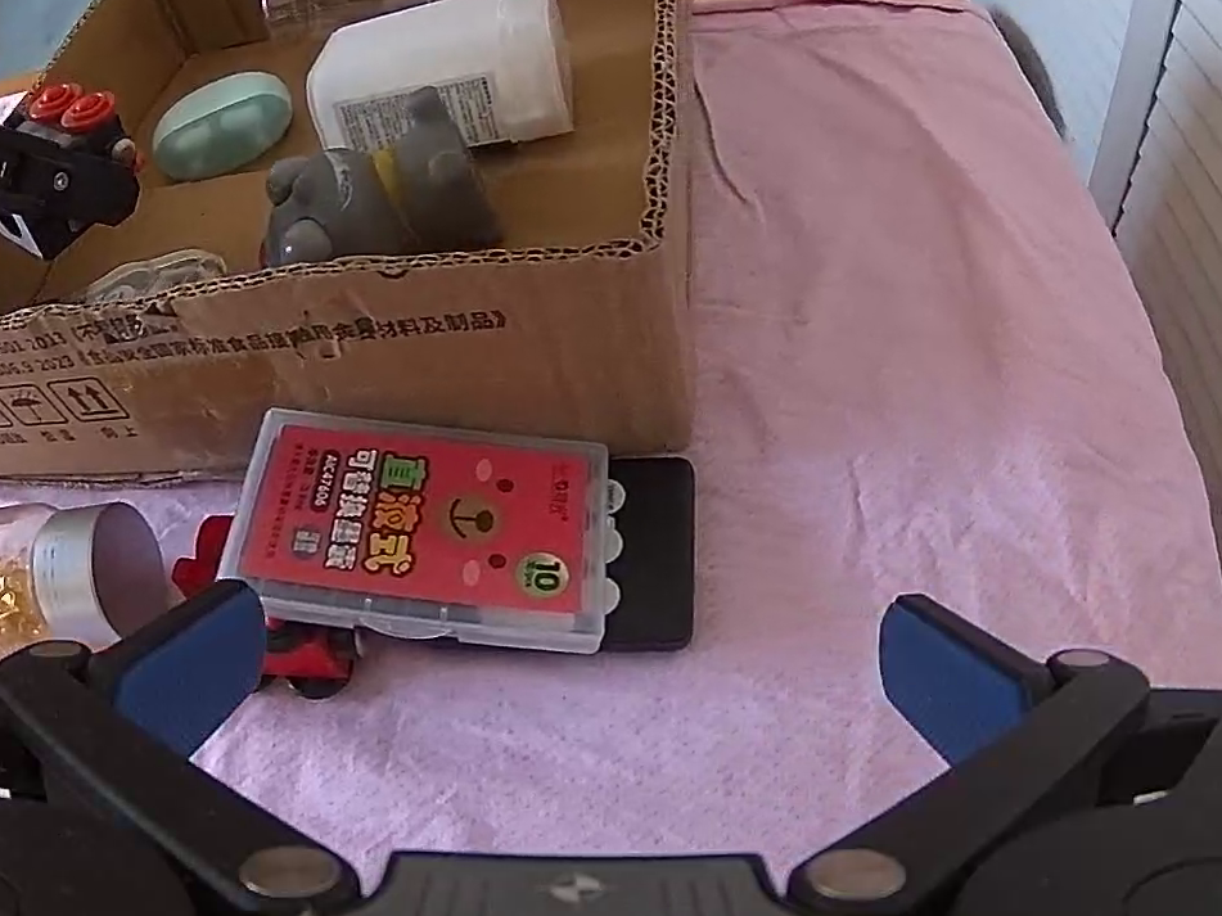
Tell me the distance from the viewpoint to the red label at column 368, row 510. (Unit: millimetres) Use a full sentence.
The depth of the red label at column 368, row 510 is 220mm.
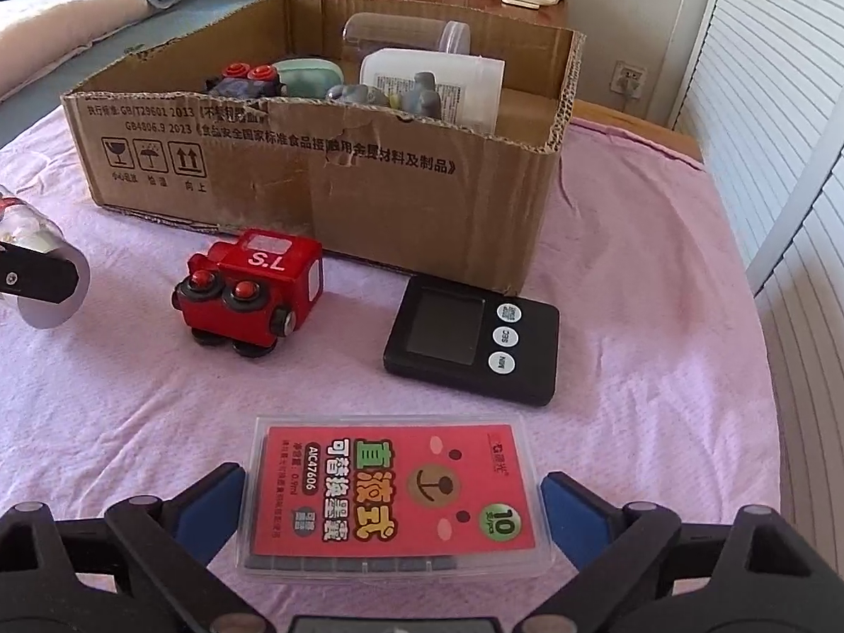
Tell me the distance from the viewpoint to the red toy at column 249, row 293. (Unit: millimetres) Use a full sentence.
The depth of the red toy at column 249, row 293 is 193mm.
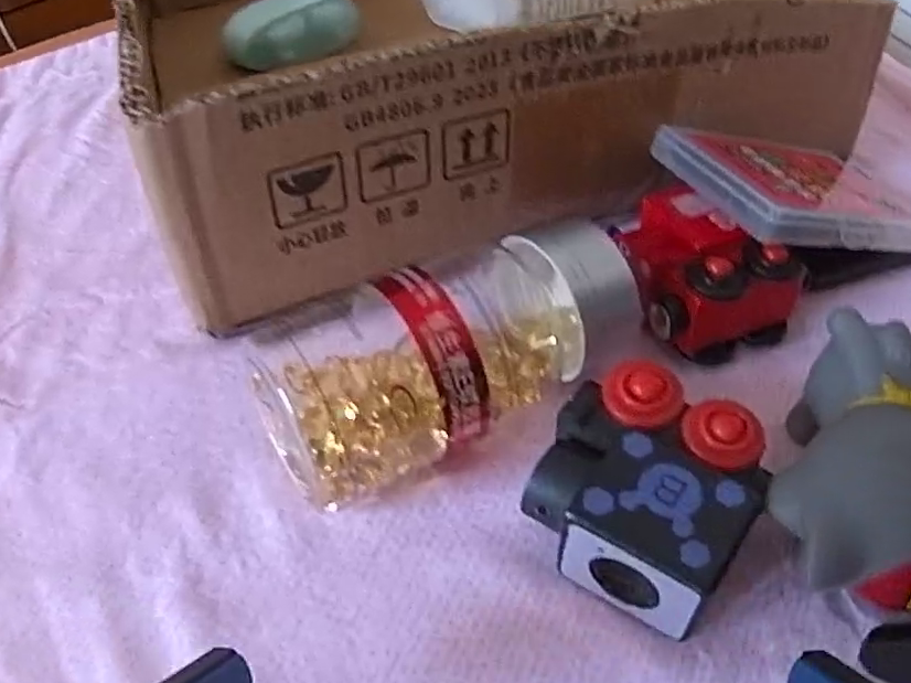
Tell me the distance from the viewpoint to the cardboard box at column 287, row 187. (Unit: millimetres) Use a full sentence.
The depth of the cardboard box at column 287, row 187 is 198mm.
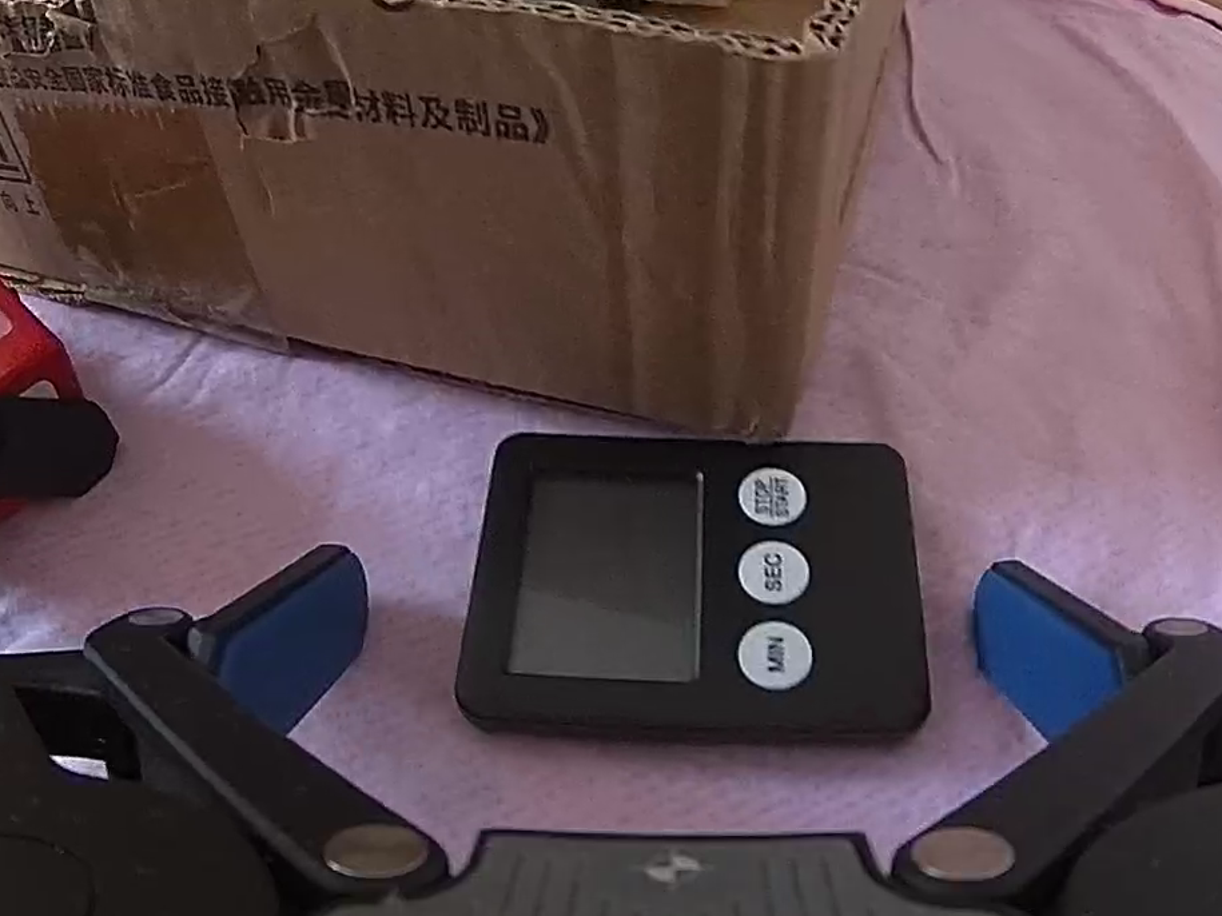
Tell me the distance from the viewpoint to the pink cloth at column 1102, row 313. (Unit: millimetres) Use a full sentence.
The depth of the pink cloth at column 1102, row 313 is 198mm.
